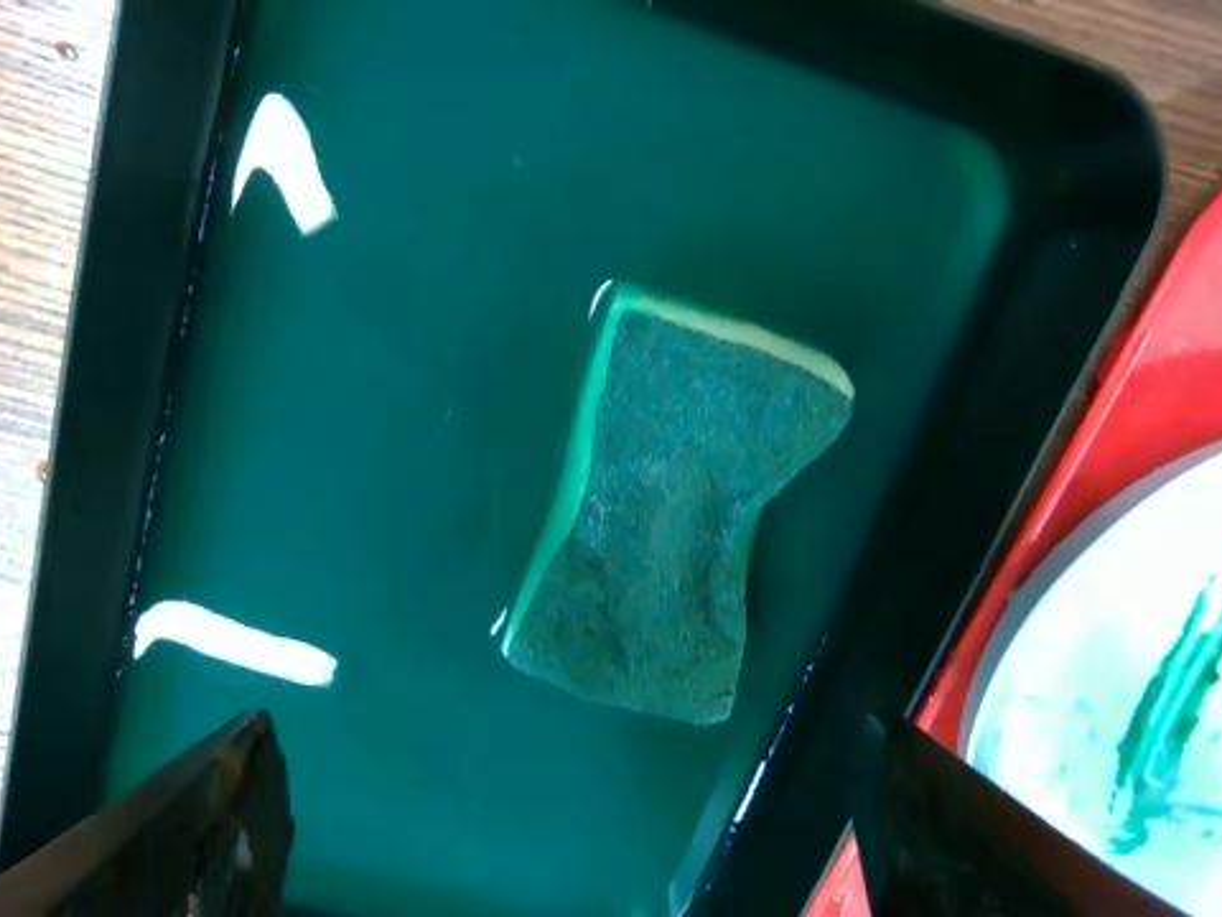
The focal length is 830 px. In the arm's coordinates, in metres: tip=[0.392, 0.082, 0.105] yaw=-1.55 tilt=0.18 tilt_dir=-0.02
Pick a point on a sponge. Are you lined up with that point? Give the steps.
Sponge: pixel (673, 497)
Going straight down, the gripper lands at: (566, 505)
Offset right in the picture ≈ 0.023 m
Offset up in the picture ≈ 0.003 m
Picture right, in the arm's axes = (cos(yaw), sin(yaw)) = (cos(-1.55), sin(-1.55)) = (0.021, -1.000)
Picture up, in the arm's axes = (-sin(yaw), cos(yaw)) = (1.000, 0.021)
Move = offset right × picture right + offset up × picture up = 0.023 × (0.021, -1.000) + 0.003 × (1.000, 0.021) = (0.003, -0.023) m
New position = tip + move = (0.392, 0.082) + (0.003, -0.023) = (0.395, 0.059) m
Length of the move = √(0.003² + (-0.023)²) = 0.023 m
Lined up (within 0.02 m)? 0.023 ≥ 0.02, so no
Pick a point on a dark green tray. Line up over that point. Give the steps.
Dark green tray: pixel (395, 306)
Going straight down, the gripper lands at: (566, 505)
Offset right in the picture ≈ -0.039 m
Offset up in the picture ≈ 0.040 m
Picture right, in the arm's axes = (cos(yaw), sin(yaw)) = (cos(-1.55), sin(-1.55)) = (0.021, -1.000)
Picture up, in the arm's axes = (-sin(yaw), cos(yaw)) = (1.000, 0.021)
Move = offset right × picture right + offset up × picture up = -0.039 × (0.021, -1.000) + 0.040 × (1.000, 0.021) = (0.039, 0.040) m
New position = tip + move = (0.392, 0.082) + (0.039, 0.040) = (0.431, 0.122) m
Length of the move = √(0.039² + 0.040²) = 0.056 m
Lined up to begin with (within 0.02 m)? 0.056 ≥ 0.02, so no
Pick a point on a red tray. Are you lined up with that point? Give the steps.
Red tray: pixel (1195, 360)
Going straight down, the gripper lands at: (566, 505)
Offset right in the picture ≈ 0.152 m
Offset up in the picture ≈ 0.029 m
Picture right, in the arm's axes = (cos(yaw), sin(yaw)) = (cos(-1.55), sin(-1.55)) = (0.021, -1.000)
Picture up, in the arm's axes = (-sin(yaw), cos(yaw)) = (1.000, 0.021)
Move = offset right × picture right + offset up × picture up = 0.152 × (0.021, -1.000) + 0.029 × (1.000, 0.021) = (0.032, -0.151) m
New position = tip + move = (0.392, 0.082) + (0.032, -0.151) = (0.424, -0.069) m
Length of the move = √(0.032² + (-0.151)²) = 0.154 m
Lined up (within 0.02 m)? 0.154 ≥ 0.02, so no
